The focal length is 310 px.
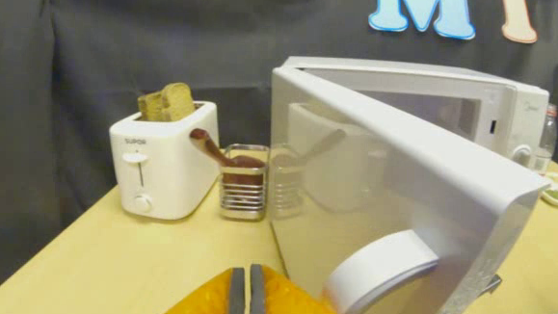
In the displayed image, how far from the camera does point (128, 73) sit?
0.756m

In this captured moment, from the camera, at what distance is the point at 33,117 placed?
0.629m

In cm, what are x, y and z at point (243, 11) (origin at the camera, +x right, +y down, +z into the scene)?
(-8.8, -44.3, 73.4)

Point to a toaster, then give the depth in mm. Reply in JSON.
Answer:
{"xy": [164, 171], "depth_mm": 440}

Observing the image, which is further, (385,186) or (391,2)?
(391,2)

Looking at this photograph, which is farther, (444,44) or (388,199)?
(444,44)

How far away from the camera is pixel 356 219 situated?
0.179 metres

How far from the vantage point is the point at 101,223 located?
444mm

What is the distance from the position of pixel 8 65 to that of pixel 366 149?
2.677ft

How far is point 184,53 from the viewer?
2.484 ft

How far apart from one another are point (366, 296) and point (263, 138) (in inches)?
30.67

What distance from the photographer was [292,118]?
0.992ft

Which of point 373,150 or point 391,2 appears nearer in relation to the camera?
point 373,150

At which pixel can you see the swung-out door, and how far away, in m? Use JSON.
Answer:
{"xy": [399, 205], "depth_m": 0.133}

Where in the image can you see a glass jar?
[245,181]

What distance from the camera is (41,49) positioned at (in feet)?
2.026

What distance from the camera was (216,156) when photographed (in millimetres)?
438

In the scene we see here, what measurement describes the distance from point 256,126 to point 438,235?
0.771m

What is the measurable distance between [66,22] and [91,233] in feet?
2.314

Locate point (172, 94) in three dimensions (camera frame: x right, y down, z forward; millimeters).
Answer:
(-186, -122, 501)

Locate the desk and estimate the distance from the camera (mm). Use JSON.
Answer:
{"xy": [91, 282], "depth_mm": 311}
